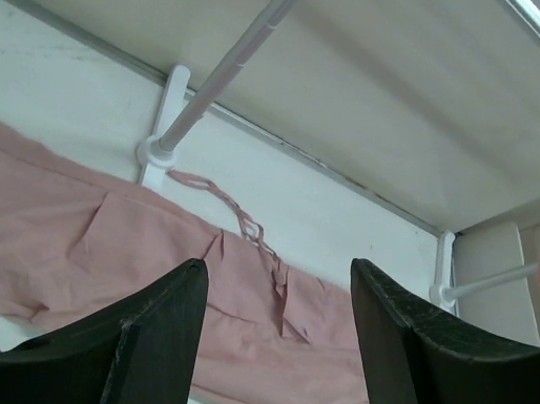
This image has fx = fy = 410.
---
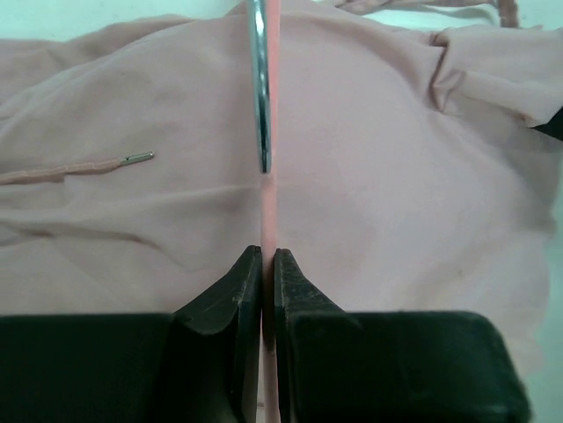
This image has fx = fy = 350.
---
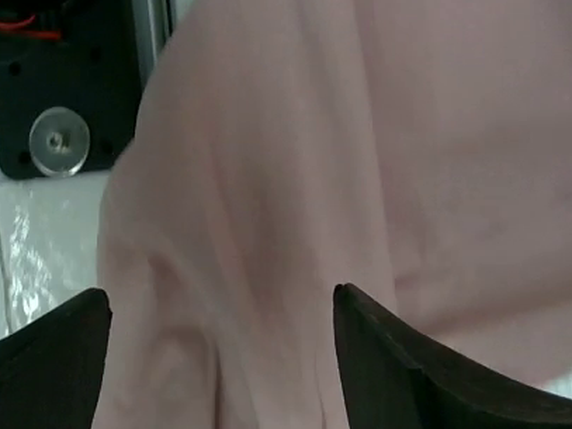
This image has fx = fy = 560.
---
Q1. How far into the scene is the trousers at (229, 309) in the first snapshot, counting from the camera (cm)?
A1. 62.5

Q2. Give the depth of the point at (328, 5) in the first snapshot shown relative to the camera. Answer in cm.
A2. 59.4

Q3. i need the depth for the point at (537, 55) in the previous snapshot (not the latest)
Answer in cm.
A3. 27.1

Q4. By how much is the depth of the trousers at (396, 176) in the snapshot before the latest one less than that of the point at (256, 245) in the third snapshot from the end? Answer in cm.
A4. 44.1

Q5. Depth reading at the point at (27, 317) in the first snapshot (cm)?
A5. 47.8

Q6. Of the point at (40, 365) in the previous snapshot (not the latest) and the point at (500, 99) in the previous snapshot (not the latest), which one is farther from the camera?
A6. point at (500, 99) in the previous snapshot (not the latest)

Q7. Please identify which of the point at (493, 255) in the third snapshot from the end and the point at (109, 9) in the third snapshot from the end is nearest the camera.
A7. point at (109, 9) in the third snapshot from the end

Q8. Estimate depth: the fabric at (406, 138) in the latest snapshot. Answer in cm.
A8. 21.4

